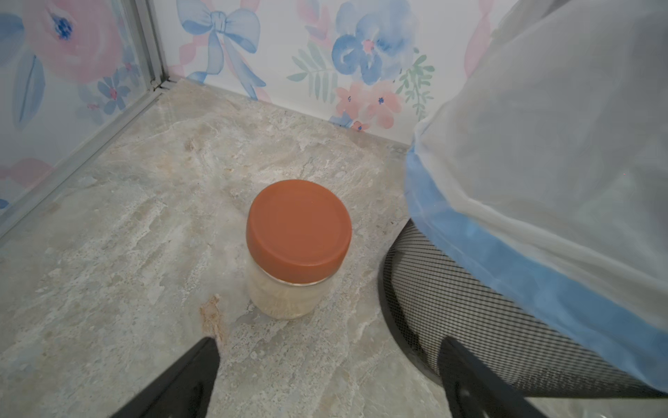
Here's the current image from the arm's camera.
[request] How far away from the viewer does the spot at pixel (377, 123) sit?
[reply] about 53.2 cm
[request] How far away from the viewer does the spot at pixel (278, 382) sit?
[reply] about 21.0 cm
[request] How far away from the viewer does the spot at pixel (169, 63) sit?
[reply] about 47.1 cm
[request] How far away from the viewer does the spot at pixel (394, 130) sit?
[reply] about 54.2 cm
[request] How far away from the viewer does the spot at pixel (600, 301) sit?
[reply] about 9.0 cm
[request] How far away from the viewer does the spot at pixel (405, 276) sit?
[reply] about 25.8 cm
